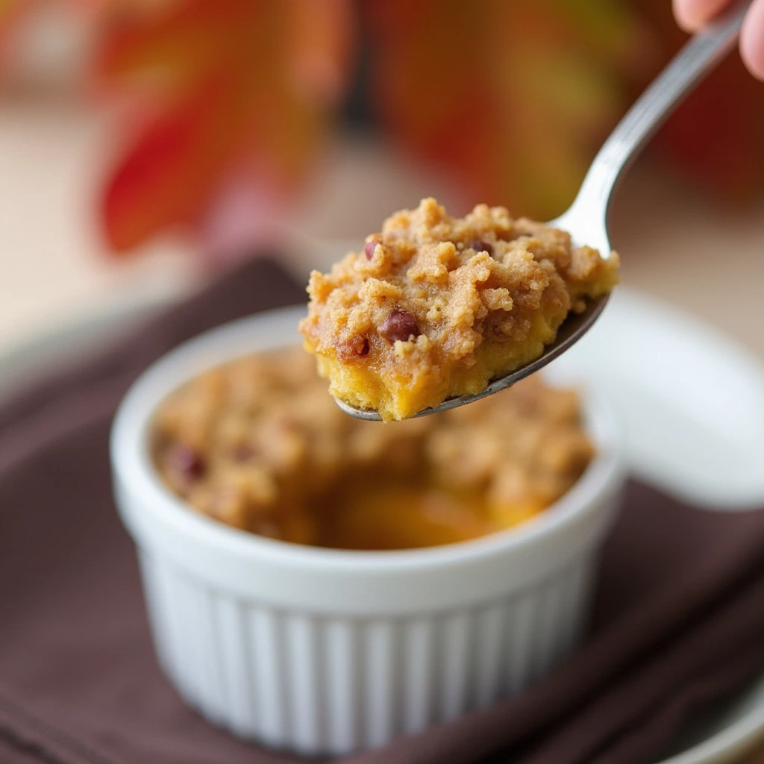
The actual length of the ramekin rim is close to 3.3 inches.
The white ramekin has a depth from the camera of 11.5 inches.
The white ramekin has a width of 3.1 inches.
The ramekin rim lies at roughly 11.4 inches from the camera.
